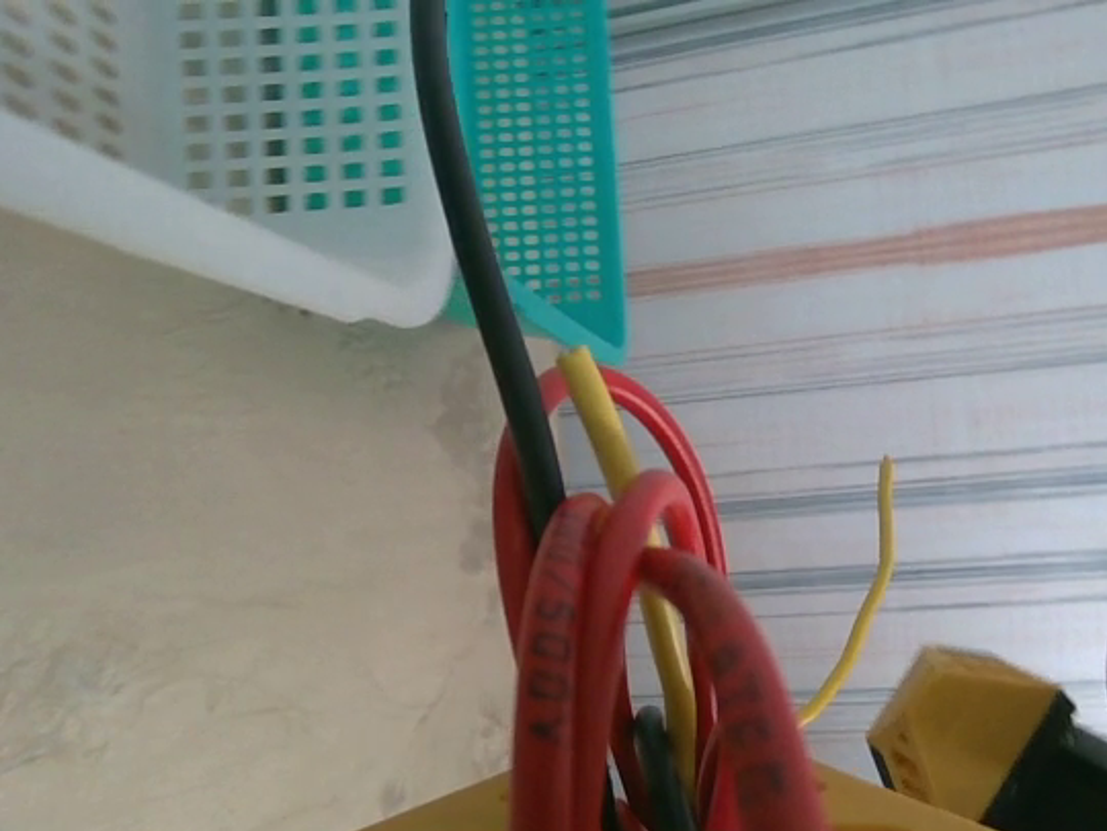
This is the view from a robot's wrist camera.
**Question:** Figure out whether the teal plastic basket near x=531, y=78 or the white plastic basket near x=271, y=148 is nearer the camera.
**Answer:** white plastic basket

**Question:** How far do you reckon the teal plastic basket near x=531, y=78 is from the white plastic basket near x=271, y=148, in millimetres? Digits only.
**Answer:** 324

